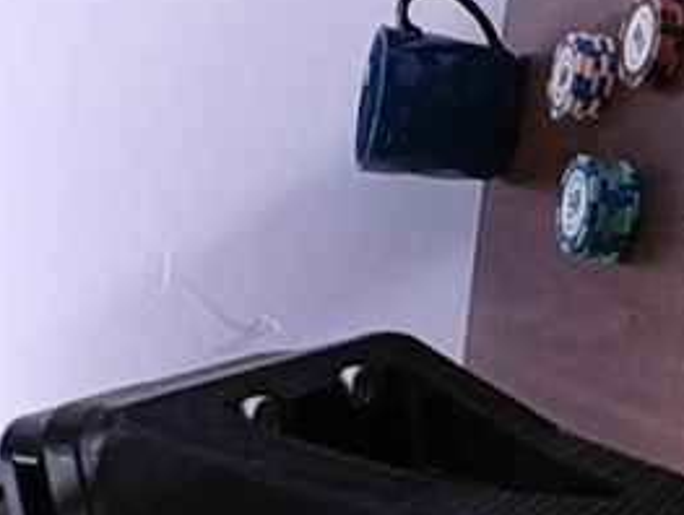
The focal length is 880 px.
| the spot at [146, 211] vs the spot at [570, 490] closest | the spot at [570, 490] |
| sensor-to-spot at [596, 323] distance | 36cm |
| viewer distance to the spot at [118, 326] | 63cm |
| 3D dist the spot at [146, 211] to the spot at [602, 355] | 38cm |
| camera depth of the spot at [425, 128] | 50cm |
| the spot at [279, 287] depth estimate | 64cm |
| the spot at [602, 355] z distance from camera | 35cm |
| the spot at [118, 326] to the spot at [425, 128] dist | 28cm |
